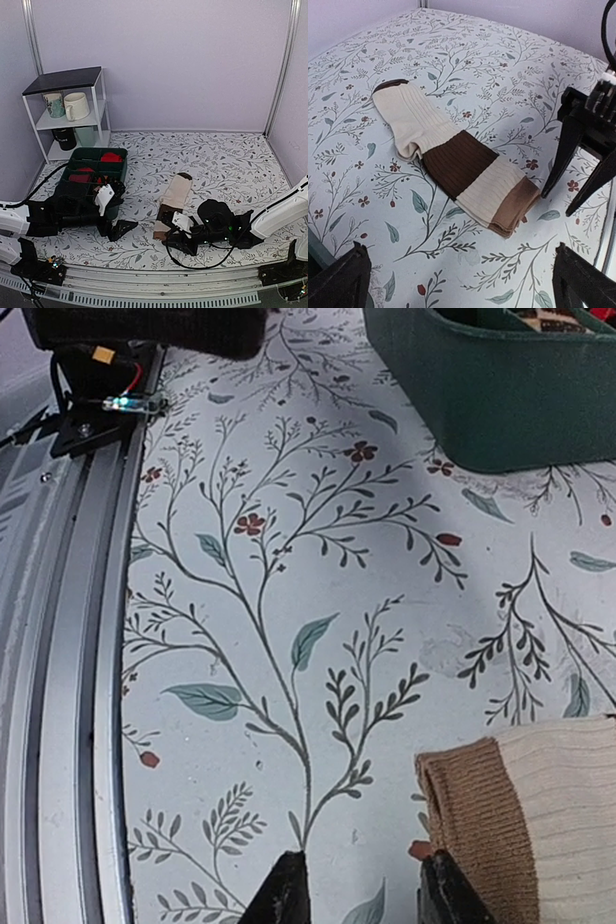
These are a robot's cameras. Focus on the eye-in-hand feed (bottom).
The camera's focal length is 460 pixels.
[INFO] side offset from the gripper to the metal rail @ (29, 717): left by 15 cm
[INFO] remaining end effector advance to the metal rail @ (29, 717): 7 cm
